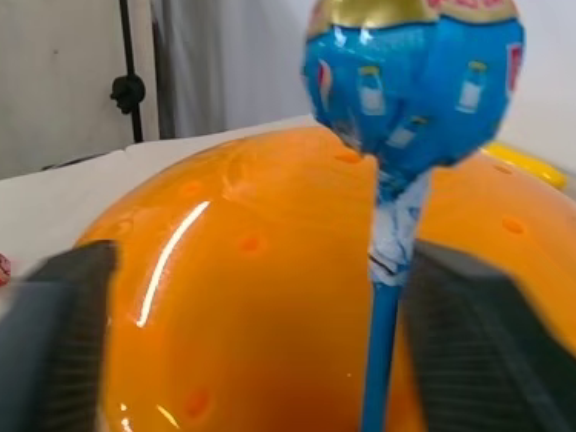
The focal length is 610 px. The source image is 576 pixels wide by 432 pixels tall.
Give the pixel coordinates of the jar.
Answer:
[263, 354]

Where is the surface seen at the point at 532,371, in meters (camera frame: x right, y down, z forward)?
(0.026, 0.017, 0.069)

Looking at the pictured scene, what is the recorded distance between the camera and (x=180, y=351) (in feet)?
0.379

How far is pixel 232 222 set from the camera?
5.40 inches

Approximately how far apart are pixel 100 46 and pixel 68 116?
0.129 metres

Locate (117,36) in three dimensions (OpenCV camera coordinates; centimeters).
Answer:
(-28.5, -30.1, 98.2)

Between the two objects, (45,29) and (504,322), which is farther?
(45,29)

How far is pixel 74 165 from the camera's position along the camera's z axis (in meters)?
0.657

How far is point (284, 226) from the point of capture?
134mm

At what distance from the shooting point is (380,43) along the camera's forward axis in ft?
0.249

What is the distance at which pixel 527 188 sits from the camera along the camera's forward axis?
161 mm

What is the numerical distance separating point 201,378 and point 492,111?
7.0 cm

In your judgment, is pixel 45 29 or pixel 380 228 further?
pixel 45 29

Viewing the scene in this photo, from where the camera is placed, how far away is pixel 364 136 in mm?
80

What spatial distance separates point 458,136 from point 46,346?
2.23 inches

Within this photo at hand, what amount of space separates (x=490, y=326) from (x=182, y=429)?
6.2 cm

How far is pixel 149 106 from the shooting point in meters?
1.052
